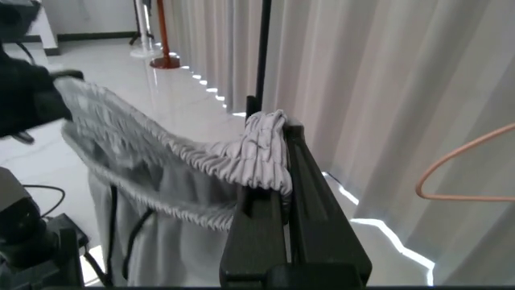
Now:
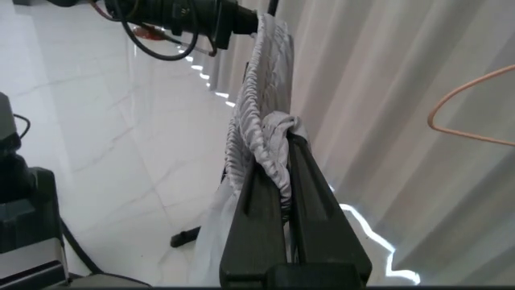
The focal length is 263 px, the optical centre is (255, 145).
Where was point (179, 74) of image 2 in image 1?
[197, 99]
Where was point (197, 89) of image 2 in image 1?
[215, 112]
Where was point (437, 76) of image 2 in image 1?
[456, 79]
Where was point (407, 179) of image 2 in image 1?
[437, 190]
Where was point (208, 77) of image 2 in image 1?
[224, 98]
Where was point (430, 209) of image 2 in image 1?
[467, 222]
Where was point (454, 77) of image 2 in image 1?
[475, 80]
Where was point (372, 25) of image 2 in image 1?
[380, 33]
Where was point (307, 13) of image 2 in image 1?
[312, 27]
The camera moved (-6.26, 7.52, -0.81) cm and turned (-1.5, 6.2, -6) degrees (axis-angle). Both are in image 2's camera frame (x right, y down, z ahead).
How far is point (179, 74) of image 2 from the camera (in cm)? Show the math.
In image 1: (197, 99)
Lens distortion: small
Without the rotation = (197, 99) rotated by (1.5, -6.2, 6) degrees = (172, 83)
Disparity in y = 83 - 74 = 9 px, too small to triangulate
Depth ~ 230.0 cm
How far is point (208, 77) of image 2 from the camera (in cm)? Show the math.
In image 1: (224, 98)
Lens distortion: small
Without the rotation = (224, 98) rotated by (1.5, -6.2, 6) degrees = (200, 85)
Disparity in x = 200 - 208 = -8 px, too small to triangulate
Depth ~ 222.5 cm
